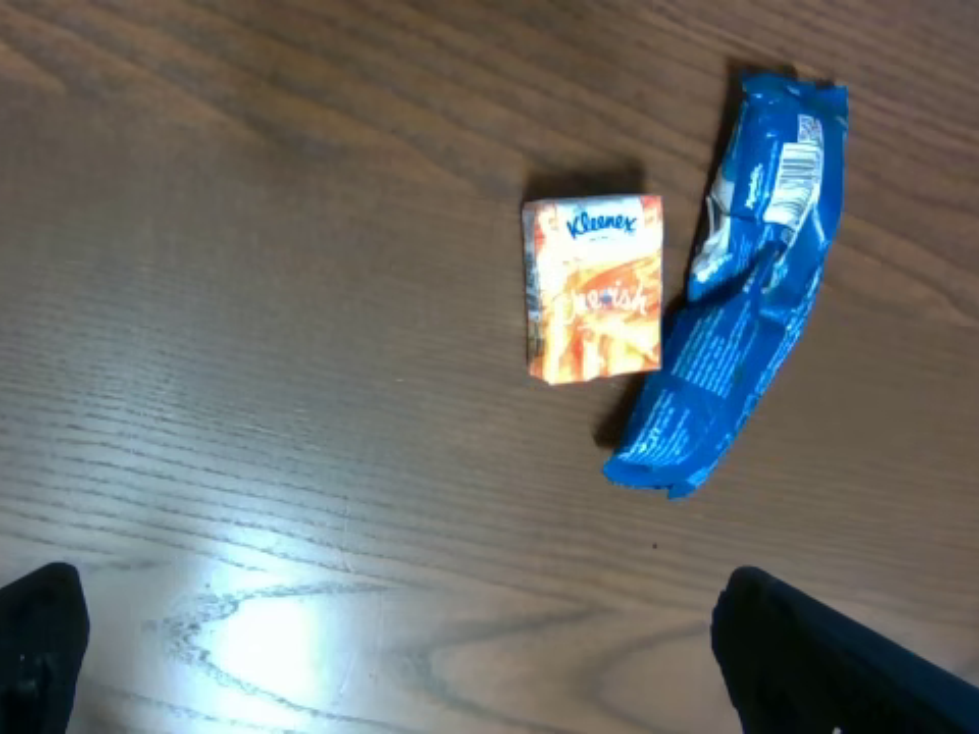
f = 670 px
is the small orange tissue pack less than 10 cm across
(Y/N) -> Y
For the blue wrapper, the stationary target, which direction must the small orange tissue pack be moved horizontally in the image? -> right
